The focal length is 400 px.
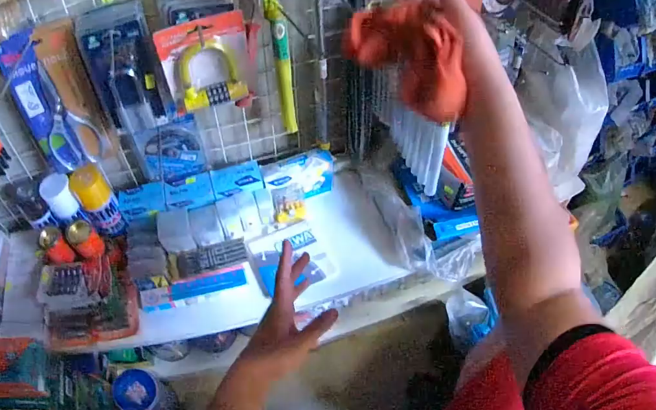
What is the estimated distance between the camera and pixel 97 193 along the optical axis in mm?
633

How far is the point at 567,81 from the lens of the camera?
0.677 m

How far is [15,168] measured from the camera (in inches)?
24.14

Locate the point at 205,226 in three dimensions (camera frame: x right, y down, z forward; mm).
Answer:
(-227, 44, 724)

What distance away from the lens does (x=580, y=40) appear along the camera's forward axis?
593mm

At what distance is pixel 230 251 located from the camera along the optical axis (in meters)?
0.735

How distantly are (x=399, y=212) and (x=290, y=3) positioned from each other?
1.448 ft

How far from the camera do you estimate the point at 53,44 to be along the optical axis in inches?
17.01

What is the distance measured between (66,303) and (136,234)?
0.646 ft

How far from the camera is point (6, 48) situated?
0.428m

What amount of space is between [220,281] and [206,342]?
0.998ft

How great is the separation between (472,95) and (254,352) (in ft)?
1.247

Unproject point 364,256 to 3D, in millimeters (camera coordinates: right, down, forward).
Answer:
(71, 98, 761)

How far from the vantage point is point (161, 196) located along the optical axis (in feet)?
2.324

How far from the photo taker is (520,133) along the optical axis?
348mm

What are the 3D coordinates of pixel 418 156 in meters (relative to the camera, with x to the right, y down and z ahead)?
(0.167, -0.086, 0.724)

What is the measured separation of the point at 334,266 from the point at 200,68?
44.5cm
